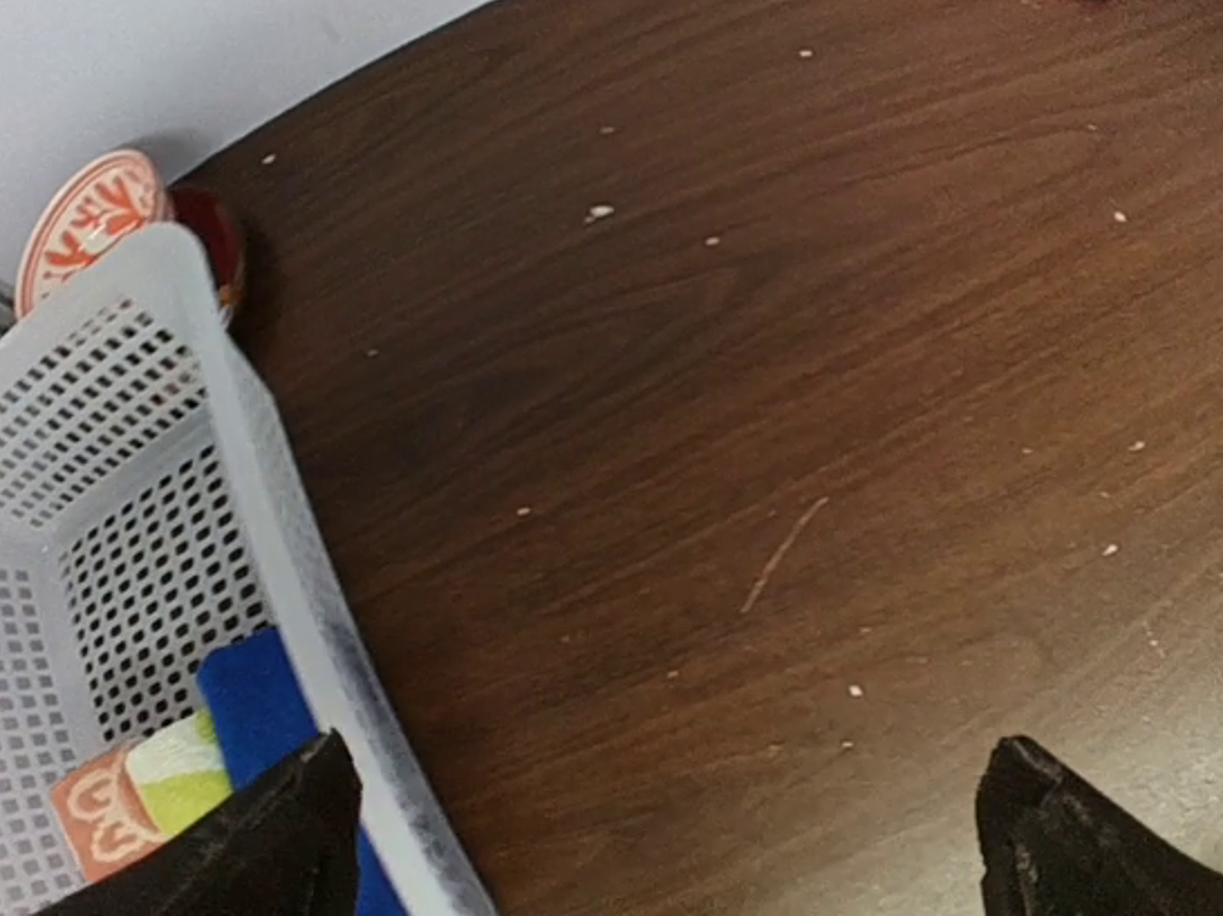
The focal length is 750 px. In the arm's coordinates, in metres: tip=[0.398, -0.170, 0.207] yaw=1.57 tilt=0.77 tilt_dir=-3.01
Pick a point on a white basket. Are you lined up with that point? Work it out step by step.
White basket: pixel (119, 525)
Spot straight below the gripper: (732, 701)
Error right in the picture ≈ -0.319 m
Error up in the picture ≈ 0.063 m
Picture right, in the arm's axes = (cos(yaw), sin(yaw)) = (cos(1.57), sin(1.57)) = (0.001, 1.000)
Picture up, in the arm's axes = (-sin(yaw), cos(yaw)) = (-1.000, 0.001)
Move = error right × picture right + error up × picture up = -0.319 × (0.001, 1.000) + 0.063 × (-1.000, 0.001) = (-0.063, -0.319) m
Goal = tip + move = (0.398, -0.170) + (-0.063, -0.319) = (0.335, -0.489) m
Distance to move = √((-0.063)² + (-0.319)²) = 0.325 m
Lined up (within 0.02 m)? 0.325 ≥ 0.02, so no
